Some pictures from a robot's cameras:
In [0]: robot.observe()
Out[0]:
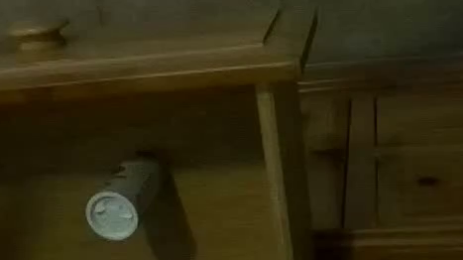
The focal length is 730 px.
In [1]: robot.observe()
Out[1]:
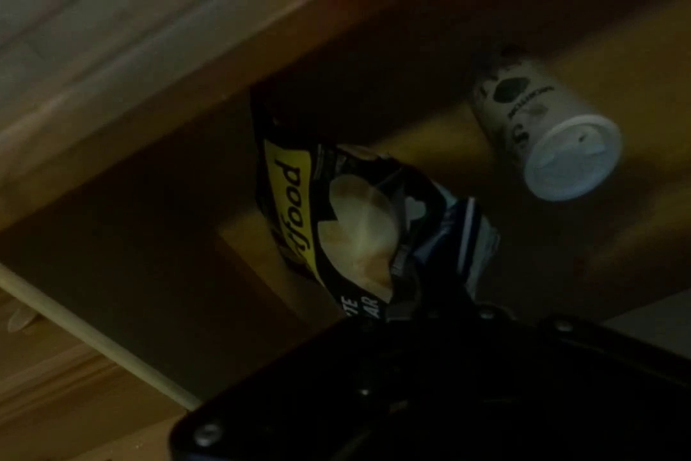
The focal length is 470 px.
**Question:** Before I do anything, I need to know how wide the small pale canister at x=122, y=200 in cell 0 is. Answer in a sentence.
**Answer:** I'd say 37 mm.

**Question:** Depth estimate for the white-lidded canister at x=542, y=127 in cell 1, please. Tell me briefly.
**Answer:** Roughly 190 mm from the viewpoint.

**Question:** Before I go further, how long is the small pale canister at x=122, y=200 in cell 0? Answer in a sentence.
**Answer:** I'd put the small pale canister at x=122, y=200 in cell 0 at 73 mm.

